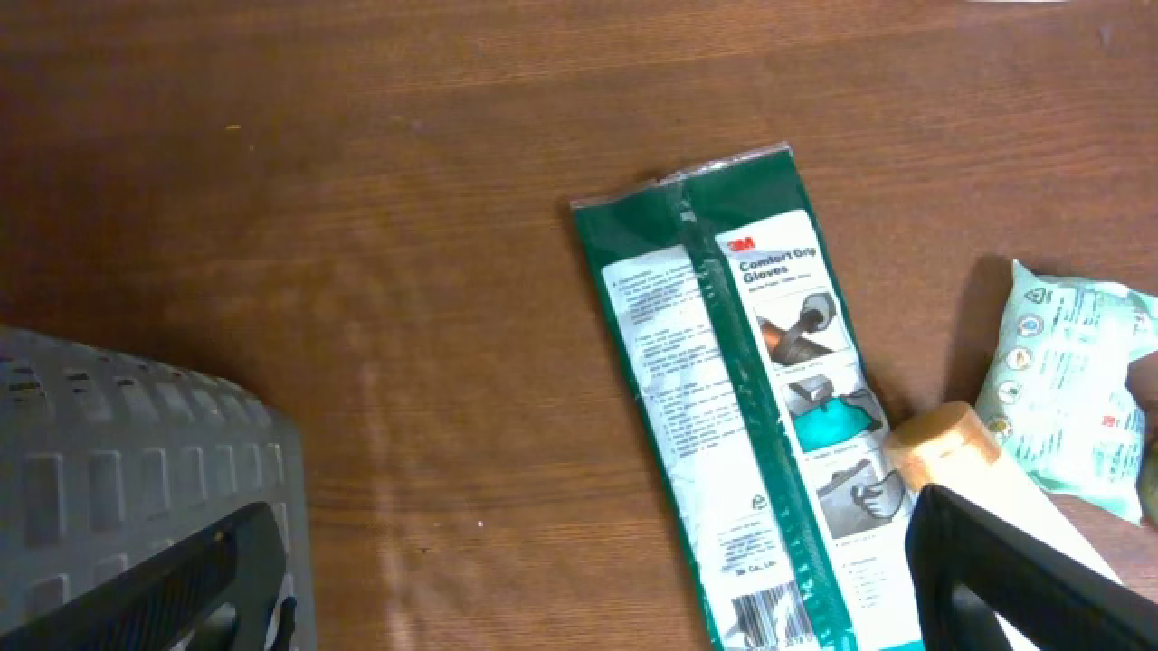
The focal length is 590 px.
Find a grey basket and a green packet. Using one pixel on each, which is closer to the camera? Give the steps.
Grey basket: pixel (142, 445), depth: about 21.2 cm
Green packet: pixel (721, 301), depth: about 33.7 cm
Depths: 21.2 < 33.7
Closer to the camera: grey basket
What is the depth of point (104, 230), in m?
0.389
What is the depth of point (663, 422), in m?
0.332
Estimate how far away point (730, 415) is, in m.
0.329
